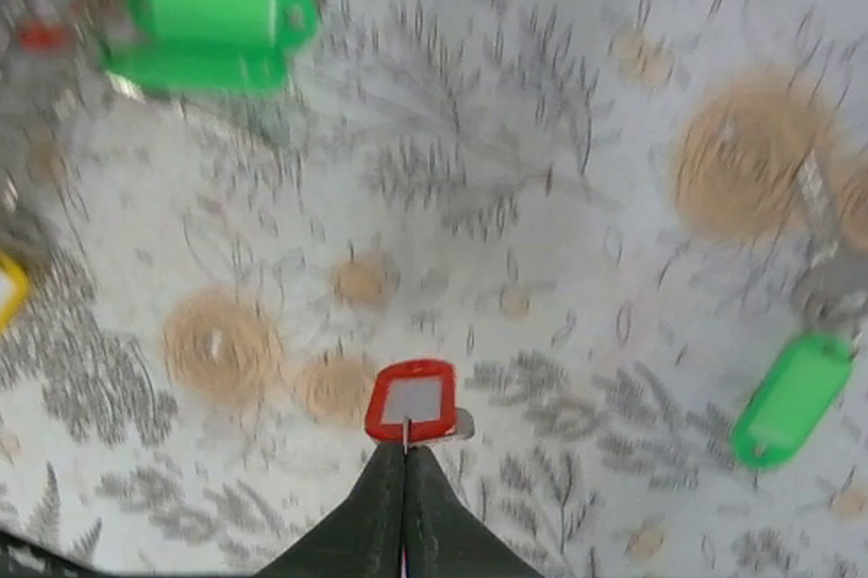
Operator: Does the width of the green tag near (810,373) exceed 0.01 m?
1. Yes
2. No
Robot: 1. Yes
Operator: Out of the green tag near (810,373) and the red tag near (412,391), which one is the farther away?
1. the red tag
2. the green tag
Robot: 2. the green tag
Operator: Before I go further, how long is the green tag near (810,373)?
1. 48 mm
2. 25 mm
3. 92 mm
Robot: 1. 48 mm
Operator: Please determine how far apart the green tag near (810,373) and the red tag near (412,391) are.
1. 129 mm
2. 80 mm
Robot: 1. 129 mm
